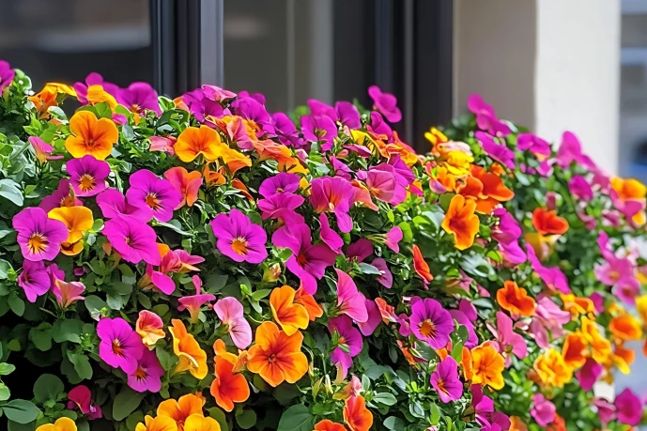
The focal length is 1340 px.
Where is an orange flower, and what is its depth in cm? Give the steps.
Pixel: (277, 355)
Edge pixels: (256, 328), (297, 380)
Size in pixels = √((297 - 256)² + (380 - 328)²) = 66 px
Physical size ≈ 4.8 cm
Distance = focal length · physical size / size in pixels = 1340 · 4.8 / 66 = 97.5 cm
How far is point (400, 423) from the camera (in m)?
1.042
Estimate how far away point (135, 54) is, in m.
1.378
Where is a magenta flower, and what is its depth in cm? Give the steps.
Pixel: (303, 254)
Edge pixels: (284, 226), (317, 287)
Size in pixels = √((317 - 284)² + (287 - 226)²) = 69 px
Physical size ≈ 5.4 cm
Distance = focal length · physical size / size in pixels = 1340 · 5.4 / 69 = 104.9 cm
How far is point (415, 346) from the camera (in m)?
1.092
